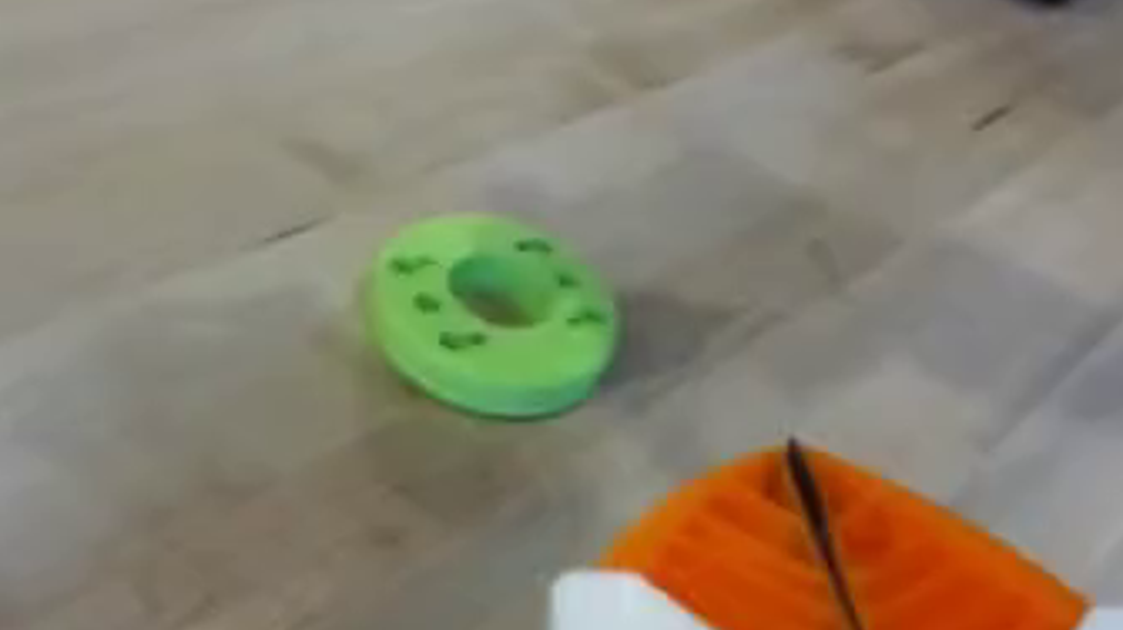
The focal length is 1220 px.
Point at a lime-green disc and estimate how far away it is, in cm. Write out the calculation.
Pixel: (487, 306)
Edges: (376, 258), (600, 370)
Size in the image = √((600 − 376)² + (370 − 258)²) = 250 px
Real size ≈ 8.8 cm
Distance = focal length × real size / size in the image = 1220 × 8.8 / 250 = 42.9 cm
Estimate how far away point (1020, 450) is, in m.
0.47
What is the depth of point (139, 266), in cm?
42.6
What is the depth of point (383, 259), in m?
0.43
